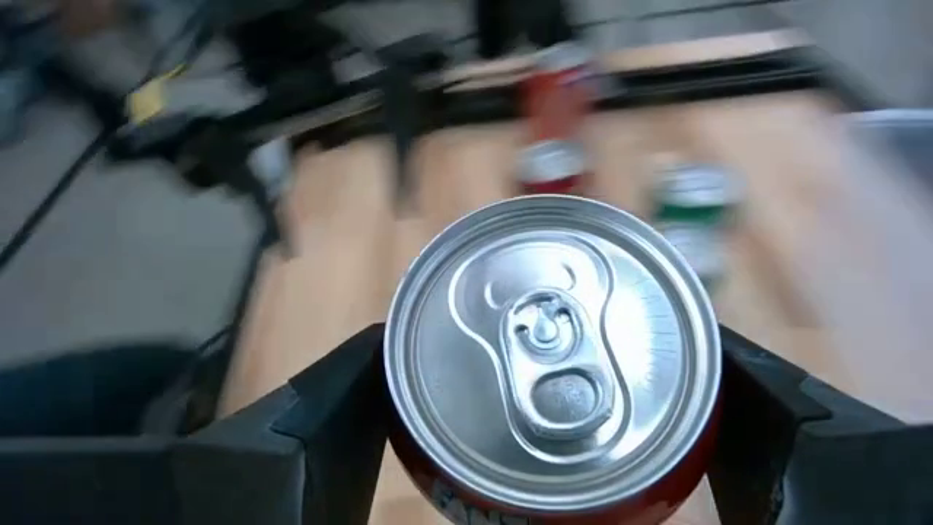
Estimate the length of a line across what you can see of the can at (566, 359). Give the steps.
Physical span ≈ 5.7 cm
Opposite edges: (384, 359), (720, 359)
Span in pixels = 720 - 384 = 336 px
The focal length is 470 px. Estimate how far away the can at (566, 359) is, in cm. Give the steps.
Distance = focal length * physical span / span in pixels = 470 * 5.7 / 336 = 8.0 cm
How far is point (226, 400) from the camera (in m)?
0.408
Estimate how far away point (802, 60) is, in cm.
67.4
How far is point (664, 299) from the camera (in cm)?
8.4
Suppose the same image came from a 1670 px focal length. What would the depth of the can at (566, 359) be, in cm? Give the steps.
Distance = focal length * physical span / span in pixels = 1670 * 5.7 / 336 = 28.3 cm
